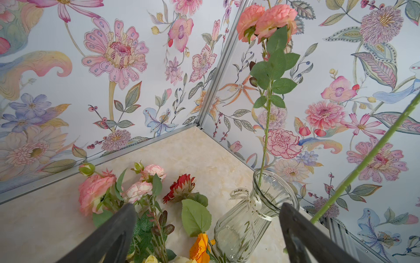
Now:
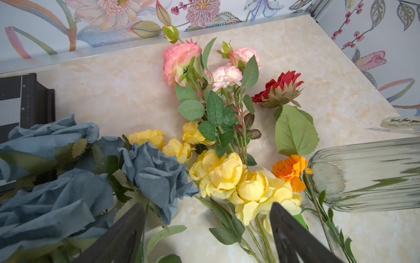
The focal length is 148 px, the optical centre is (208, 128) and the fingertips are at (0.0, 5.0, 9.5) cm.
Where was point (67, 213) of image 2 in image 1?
out of view
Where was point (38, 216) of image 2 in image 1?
out of view
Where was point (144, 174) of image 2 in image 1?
out of view
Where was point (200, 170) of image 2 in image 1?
out of view
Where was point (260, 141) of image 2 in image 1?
[176, 233]
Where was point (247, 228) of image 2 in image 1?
out of view
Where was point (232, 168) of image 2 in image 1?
out of view
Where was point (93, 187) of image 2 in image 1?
out of view
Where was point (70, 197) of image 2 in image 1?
out of view
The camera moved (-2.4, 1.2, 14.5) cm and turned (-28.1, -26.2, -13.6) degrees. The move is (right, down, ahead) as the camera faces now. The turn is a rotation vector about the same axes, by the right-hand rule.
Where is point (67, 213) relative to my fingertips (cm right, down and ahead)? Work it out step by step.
In image 1: out of view, so can't triangulate
Depth ≈ 9.7 cm
Right of the camera ≈ -9.3 cm
Down from the camera ≈ 5.3 cm
From the fingertips = (right, down, depth) - fingertips = (-9.3, 5.3, 9.7) - (0.0, 5.0, 9.5) = (-9.3, 0.3, 0.2) cm
Would closing now pinch that exact spot? no
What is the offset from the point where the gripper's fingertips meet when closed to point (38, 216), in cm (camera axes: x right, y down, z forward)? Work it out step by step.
In image 1: out of view, so can't triangulate
Depth ≈ 10.1 cm
Right of the camera ≈ -11.7 cm
Down from the camera ≈ 5.7 cm
From the fingertips = (right, down, depth) - fingertips = (-11.7, 5.7, 10.1) - (0.0, 5.0, 9.5) = (-11.7, 0.7, 0.6) cm
Would closing now pinch that exact spot? no
